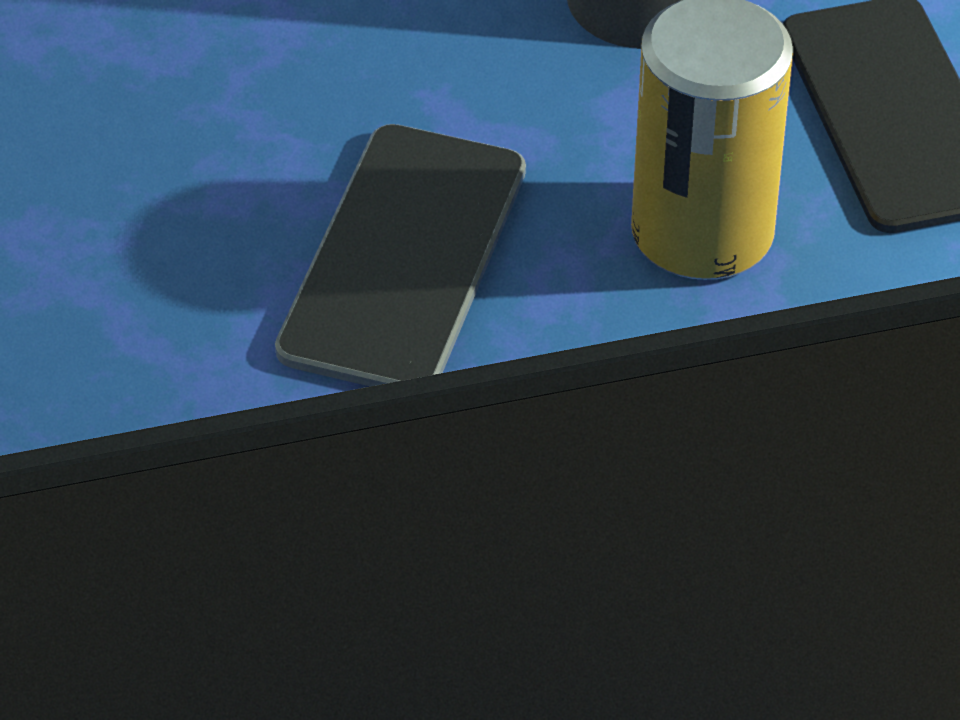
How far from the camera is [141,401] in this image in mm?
1548

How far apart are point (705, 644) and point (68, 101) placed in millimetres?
663

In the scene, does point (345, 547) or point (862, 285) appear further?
point (862, 285)

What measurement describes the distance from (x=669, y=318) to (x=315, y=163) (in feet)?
0.624

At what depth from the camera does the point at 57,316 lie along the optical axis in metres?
1.582

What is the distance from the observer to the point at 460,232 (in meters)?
1.607

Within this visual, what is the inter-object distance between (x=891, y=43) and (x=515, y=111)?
18.7 cm

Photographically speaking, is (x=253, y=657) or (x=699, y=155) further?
(x=699, y=155)

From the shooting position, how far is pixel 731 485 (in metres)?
1.050

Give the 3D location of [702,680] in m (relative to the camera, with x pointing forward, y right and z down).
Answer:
(1.122, 0.071, 0.103)

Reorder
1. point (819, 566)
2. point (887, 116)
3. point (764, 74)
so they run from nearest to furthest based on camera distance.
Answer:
point (819, 566)
point (764, 74)
point (887, 116)

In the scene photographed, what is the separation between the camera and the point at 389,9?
171.9 cm

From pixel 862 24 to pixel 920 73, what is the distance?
43mm

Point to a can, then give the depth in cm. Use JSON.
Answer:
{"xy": [710, 136], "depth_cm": 152.6}

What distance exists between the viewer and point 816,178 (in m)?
1.644

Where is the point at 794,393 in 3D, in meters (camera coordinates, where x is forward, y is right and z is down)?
(1.026, 0.092, 0.010)

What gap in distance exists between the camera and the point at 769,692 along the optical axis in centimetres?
113.6

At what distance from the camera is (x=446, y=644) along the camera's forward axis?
107.3cm
